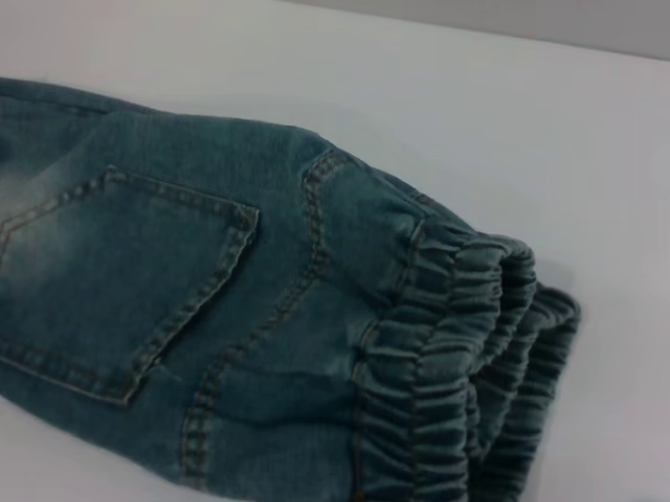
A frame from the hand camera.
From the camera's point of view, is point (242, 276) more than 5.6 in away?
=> yes
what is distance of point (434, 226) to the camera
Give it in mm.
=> 265 mm
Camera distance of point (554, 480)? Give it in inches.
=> 9.9 in
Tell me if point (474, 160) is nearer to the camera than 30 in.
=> yes
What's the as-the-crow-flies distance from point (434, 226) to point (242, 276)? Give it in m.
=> 0.097 m
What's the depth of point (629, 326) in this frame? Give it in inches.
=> 10.8 in
